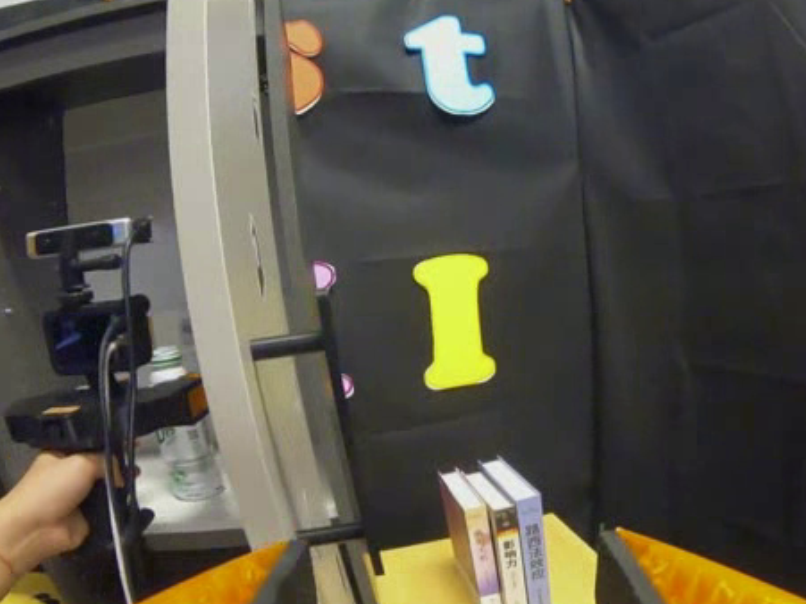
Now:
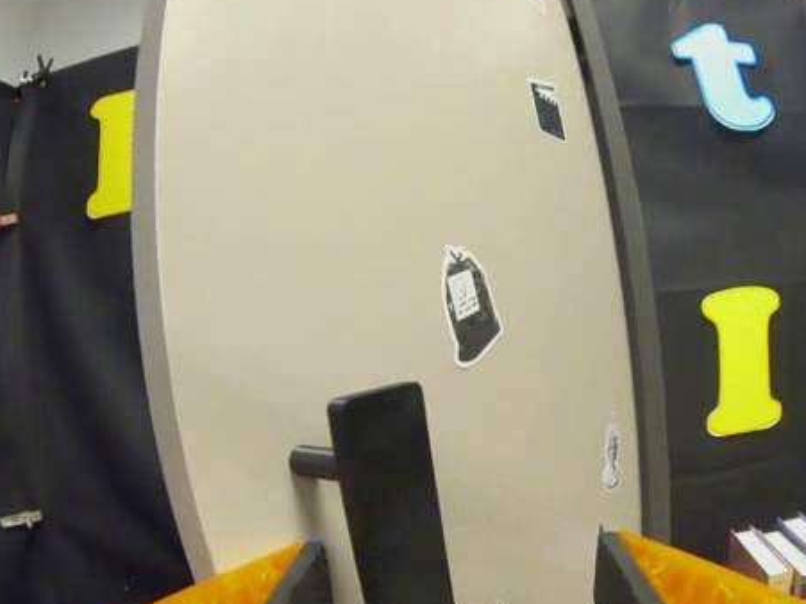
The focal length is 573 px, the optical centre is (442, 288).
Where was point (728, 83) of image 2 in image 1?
[453, 71]
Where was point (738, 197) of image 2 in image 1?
[454, 174]
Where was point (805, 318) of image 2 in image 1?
[515, 283]
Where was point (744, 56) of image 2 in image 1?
[473, 46]
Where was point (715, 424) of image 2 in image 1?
[432, 379]
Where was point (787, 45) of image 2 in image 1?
[521, 36]
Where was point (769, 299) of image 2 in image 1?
[479, 266]
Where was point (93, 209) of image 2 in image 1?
out of view
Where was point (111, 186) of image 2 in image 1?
out of view
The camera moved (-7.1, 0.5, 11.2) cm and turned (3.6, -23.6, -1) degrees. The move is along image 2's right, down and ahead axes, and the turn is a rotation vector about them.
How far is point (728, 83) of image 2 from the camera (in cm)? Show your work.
In image 1: (453, 71)
Lens distortion: too large to triangulate
Depth by eye ≈ 99.2 cm
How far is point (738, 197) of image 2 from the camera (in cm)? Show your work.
In image 1: (454, 174)
Lens distortion: too large to triangulate
Depth by eye ≈ 97.7 cm
